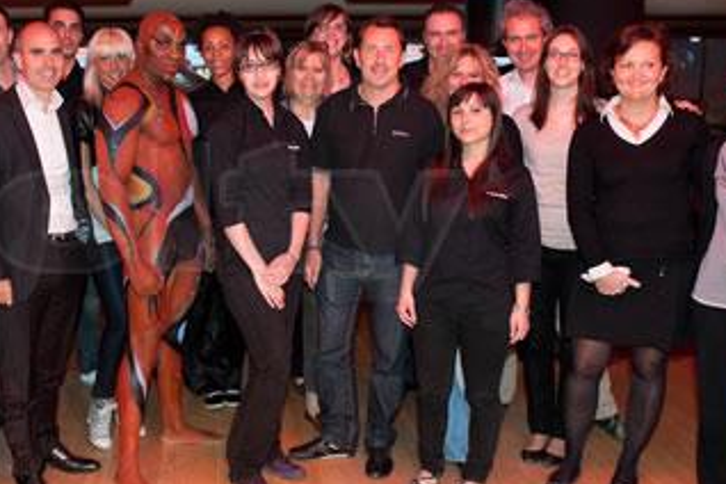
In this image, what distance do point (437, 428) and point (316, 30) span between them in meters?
1.33

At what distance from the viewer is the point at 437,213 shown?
2.70m

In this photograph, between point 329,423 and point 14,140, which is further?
point 329,423

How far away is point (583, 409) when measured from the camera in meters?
2.93

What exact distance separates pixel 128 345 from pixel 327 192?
744 mm

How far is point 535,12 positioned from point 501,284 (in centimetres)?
93

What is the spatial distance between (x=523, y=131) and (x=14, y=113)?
1.49 meters

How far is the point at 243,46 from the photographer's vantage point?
258 cm

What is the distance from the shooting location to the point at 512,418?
3577mm

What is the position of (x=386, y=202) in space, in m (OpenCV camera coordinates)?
(0.07, -0.12, 2.77)

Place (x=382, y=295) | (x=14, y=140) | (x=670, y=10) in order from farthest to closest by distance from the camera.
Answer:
(x=670, y=10) > (x=382, y=295) > (x=14, y=140)

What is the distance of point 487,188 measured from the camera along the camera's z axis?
8.67 feet

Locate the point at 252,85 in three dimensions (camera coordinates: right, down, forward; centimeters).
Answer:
(-30, -43, 257)

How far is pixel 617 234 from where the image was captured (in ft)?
8.85

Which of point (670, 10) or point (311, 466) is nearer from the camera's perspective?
point (311, 466)

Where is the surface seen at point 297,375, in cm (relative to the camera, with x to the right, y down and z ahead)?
(-27, 54, 385)

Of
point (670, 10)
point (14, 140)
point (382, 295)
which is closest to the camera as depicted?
point (14, 140)

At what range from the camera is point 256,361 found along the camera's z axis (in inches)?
106

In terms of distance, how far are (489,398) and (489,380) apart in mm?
58

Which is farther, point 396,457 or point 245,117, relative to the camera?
point 396,457

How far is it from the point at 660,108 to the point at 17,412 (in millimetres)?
1985

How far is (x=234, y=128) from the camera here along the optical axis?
2.59 m

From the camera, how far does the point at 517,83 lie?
10.3ft
